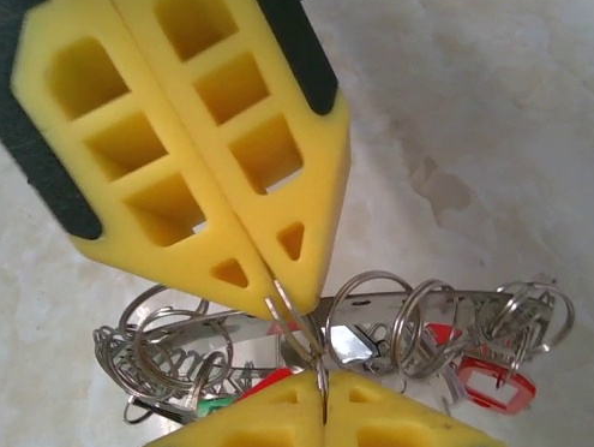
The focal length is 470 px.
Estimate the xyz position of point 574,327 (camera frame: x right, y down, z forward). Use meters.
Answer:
(0.135, 0.051, 0.221)

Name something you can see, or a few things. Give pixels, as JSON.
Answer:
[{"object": "keyring", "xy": [420, 329]}]

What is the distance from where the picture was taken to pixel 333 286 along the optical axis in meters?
0.257

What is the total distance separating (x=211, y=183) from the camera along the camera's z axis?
0.079 metres

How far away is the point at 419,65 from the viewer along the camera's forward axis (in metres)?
0.311

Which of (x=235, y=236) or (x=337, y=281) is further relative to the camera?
(x=337, y=281)

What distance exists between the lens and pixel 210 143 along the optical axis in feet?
0.253

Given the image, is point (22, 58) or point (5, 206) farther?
point (5, 206)

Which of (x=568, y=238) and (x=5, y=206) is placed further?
(x=5, y=206)

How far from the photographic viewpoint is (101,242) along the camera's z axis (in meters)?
0.079

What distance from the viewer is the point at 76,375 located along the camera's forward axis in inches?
10.37

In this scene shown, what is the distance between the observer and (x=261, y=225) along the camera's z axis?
8.0 centimetres

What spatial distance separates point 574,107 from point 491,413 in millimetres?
187

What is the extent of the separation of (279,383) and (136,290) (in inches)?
8.47

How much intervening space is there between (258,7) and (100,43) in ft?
0.083

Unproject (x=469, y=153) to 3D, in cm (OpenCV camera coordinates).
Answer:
(10.3, -4.2, 27.5)

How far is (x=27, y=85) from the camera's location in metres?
0.075

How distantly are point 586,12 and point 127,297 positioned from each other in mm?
347
